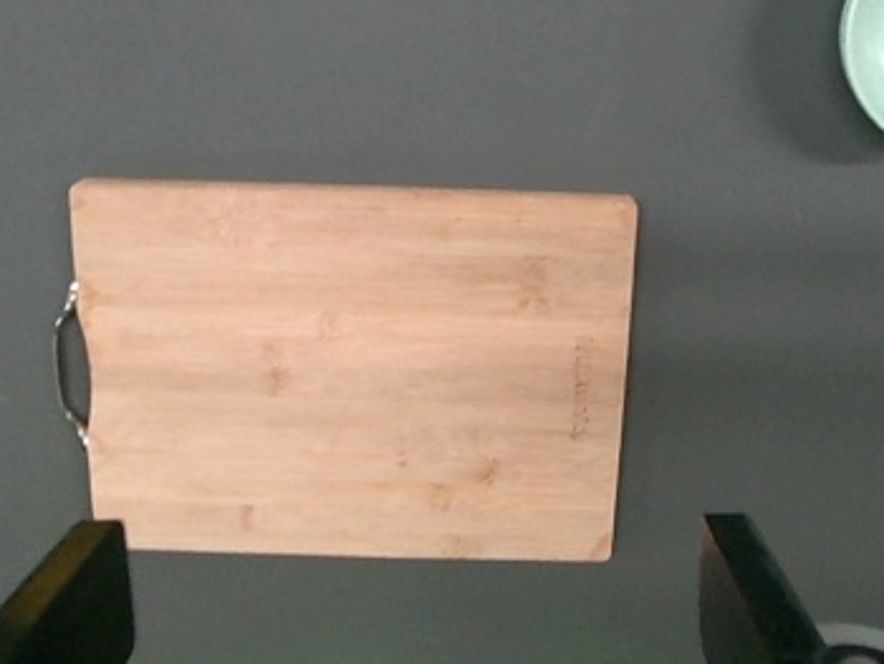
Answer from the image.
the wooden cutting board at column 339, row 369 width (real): 32.7 cm
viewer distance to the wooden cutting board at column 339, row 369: 59.7 cm
